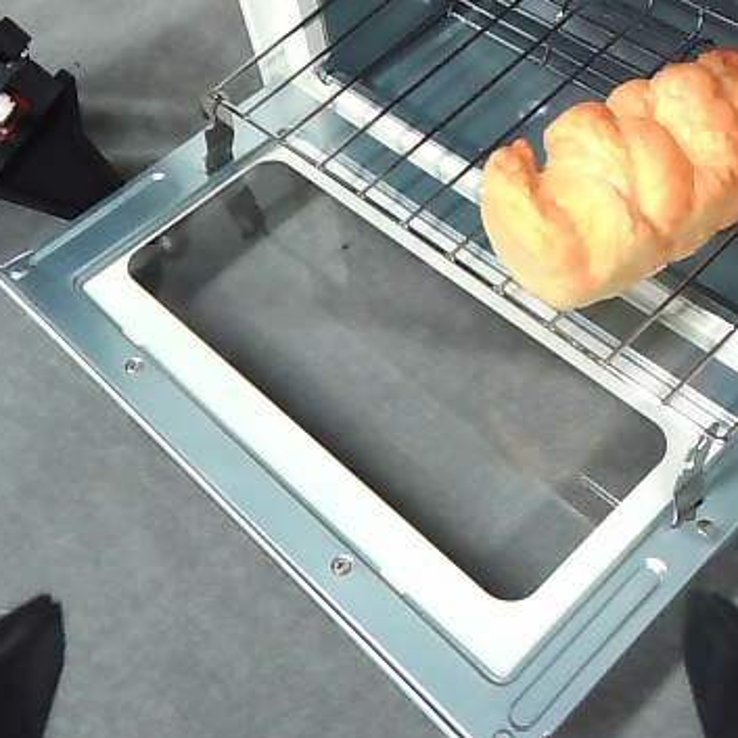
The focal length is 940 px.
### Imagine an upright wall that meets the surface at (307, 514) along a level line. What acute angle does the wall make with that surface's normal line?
around 12°

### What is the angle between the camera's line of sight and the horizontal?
around 56°

